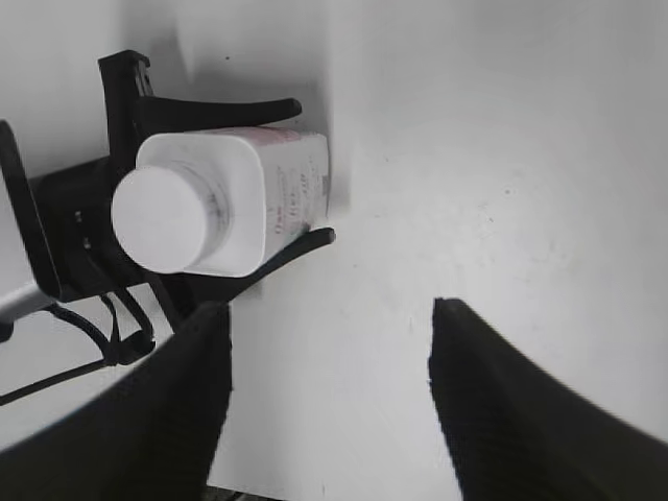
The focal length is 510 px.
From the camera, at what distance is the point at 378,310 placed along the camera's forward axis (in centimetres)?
30.6

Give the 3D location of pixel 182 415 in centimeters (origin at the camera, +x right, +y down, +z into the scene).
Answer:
(-2.6, 3.2, 8.8)

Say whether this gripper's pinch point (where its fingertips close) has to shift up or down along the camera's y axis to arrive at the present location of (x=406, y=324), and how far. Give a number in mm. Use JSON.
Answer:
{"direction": "down", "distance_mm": 30}

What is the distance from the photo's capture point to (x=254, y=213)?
0.633 feet

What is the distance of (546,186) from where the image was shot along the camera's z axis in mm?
263

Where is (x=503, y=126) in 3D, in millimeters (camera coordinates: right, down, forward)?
(85, -53, 260)

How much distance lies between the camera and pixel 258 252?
0.660 ft

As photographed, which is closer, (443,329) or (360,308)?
(443,329)

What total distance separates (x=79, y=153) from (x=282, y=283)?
15.0cm

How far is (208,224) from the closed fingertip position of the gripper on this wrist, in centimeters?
7.4

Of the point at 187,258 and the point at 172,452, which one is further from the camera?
the point at 187,258

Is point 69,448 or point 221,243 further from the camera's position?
point 221,243

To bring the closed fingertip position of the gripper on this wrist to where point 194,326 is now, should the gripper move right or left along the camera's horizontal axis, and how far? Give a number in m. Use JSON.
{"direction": "left", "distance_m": 0.027}

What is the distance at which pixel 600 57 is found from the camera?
9.50 inches

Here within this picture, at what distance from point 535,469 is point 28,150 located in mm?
357

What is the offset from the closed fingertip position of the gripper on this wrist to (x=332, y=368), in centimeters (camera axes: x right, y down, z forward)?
(-0.1, 6.2, 20.3)

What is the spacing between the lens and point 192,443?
3.68 inches

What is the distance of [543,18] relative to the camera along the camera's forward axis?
243mm

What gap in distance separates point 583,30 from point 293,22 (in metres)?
0.143

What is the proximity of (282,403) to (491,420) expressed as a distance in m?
0.277

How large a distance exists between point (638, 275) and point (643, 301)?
1.5 cm

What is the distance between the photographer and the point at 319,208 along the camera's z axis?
27.4cm

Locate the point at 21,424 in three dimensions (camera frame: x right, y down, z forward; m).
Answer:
(-0.250, 0.154, 0.410)

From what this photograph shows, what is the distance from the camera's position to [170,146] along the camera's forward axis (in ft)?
0.591

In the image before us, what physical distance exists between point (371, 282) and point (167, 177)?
0.519ft

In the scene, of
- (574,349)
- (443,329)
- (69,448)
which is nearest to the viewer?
(69,448)

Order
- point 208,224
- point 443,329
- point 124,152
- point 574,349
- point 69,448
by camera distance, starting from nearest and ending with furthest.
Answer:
1. point 69,448
2. point 443,329
3. point 208,224
4. point 124,152
5. point 574,349
